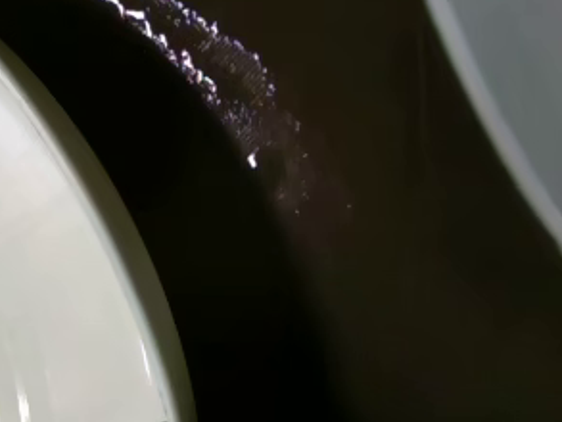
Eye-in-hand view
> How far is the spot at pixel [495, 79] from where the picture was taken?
78 mm
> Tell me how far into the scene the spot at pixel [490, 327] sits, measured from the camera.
84 mm
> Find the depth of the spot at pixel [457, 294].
84 mm
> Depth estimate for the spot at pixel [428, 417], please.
88 mm
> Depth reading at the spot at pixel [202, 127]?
89 mm
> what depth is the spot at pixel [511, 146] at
79 mm
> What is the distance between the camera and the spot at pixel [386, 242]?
85 mm
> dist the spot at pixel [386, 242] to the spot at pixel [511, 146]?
19 mm
